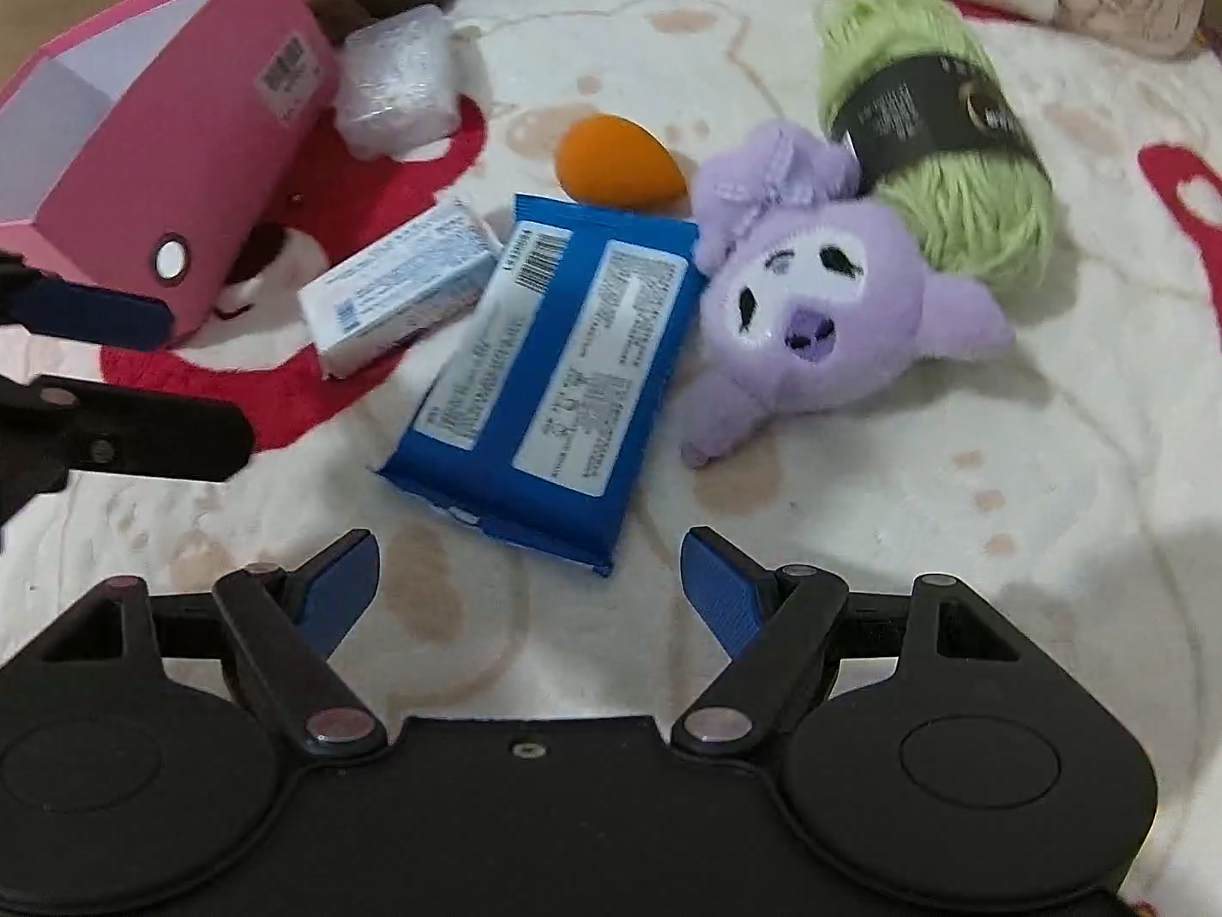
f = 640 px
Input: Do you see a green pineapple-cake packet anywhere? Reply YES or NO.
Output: NO
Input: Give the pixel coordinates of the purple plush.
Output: <809, 299>
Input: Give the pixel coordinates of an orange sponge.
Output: <617, 160>
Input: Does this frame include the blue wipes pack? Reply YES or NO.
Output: YES
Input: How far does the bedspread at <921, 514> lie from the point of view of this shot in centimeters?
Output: 16.2 cm
